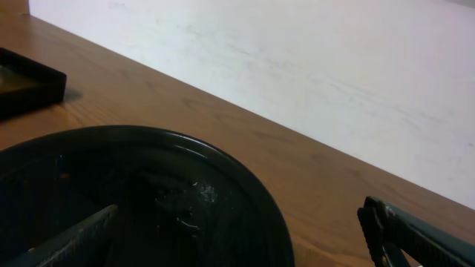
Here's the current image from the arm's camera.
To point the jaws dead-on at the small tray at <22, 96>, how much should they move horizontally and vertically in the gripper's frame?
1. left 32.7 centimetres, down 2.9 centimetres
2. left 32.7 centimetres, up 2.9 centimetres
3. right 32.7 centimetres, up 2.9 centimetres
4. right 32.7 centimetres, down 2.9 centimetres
1
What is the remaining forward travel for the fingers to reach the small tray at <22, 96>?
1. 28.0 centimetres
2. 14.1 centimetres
1
